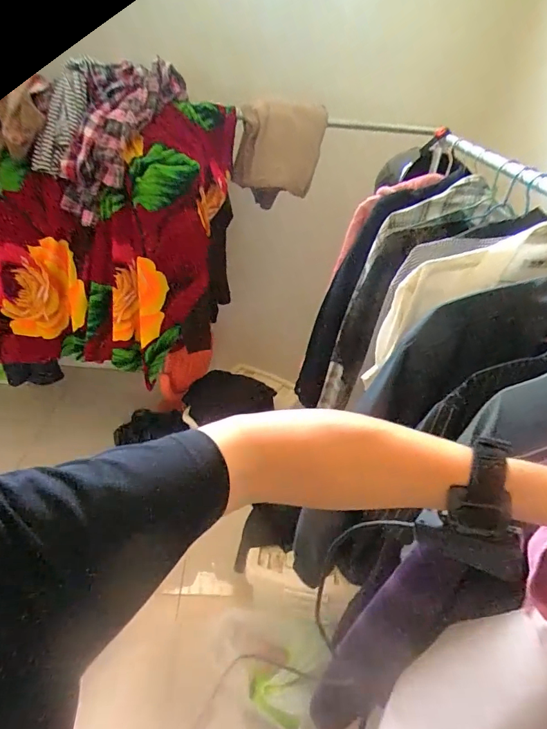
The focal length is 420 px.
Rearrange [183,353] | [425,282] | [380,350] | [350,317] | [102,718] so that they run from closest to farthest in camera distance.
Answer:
[425,282]
[380,350]
[350,317]
[102,718]
[183,353]

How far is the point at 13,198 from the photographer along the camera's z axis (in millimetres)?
1418

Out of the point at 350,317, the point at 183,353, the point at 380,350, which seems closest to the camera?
the point at 380,350

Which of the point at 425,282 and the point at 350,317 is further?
the point at 350,317

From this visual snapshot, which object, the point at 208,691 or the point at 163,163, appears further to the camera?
the point at 163,163

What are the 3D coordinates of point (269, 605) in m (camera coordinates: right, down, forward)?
(-0.013, 0.757, 1.328)

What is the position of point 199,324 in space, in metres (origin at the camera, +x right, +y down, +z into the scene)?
(-0.302, -0.164, 1.720)

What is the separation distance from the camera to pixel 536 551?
1.027 ft

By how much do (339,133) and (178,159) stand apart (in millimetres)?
593

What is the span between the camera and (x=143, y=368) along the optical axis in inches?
62.42

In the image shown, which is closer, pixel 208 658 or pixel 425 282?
pixel 425 282

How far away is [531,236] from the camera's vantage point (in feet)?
2.242

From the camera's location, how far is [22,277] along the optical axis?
148.1cm

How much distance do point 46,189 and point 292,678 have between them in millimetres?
1699

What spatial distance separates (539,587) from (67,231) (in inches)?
62.00

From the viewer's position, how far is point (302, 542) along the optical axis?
0.944m

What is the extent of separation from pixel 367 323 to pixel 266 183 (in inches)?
28.32

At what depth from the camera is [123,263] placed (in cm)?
146.3

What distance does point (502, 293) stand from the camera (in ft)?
1.952

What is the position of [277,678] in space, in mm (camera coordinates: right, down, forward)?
(12, 906, 1218)

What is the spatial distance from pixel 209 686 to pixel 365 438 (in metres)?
1.311

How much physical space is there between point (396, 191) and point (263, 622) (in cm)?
132.6

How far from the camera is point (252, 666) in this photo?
124.1 centimetres
